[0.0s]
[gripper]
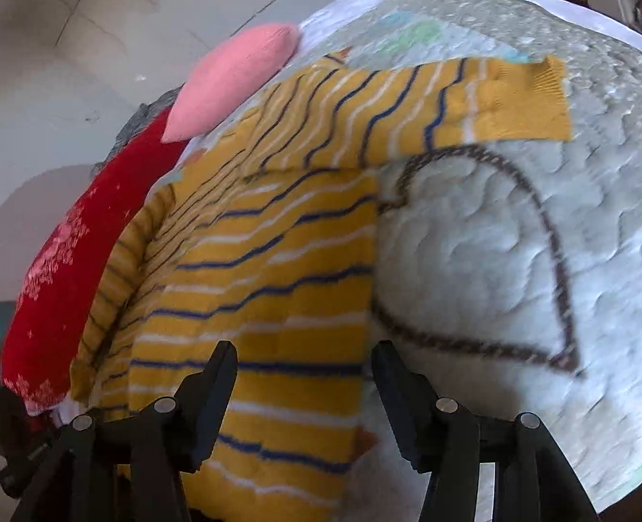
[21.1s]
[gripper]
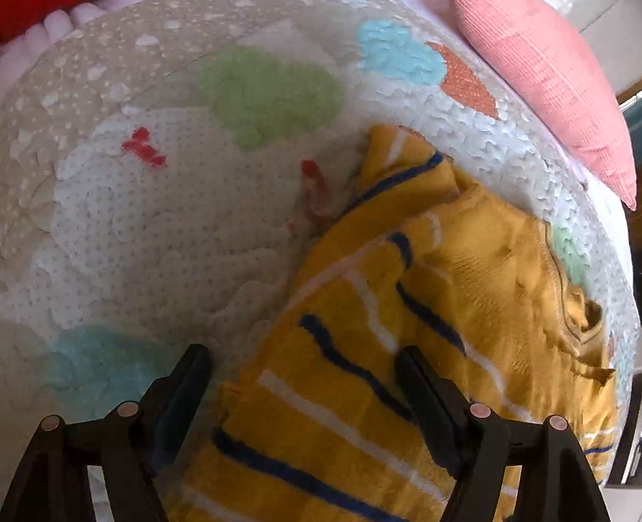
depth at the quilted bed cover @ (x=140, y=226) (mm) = 96
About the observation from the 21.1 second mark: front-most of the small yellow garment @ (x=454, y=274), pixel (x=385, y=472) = pixel (x=385, y=472)
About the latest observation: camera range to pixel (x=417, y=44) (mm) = 200
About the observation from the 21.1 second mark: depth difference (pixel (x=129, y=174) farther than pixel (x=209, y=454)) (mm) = 20
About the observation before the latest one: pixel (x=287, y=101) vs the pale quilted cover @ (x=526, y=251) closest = pale quilted cover @ (x=526, y=251)
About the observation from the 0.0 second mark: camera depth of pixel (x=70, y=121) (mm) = 1350
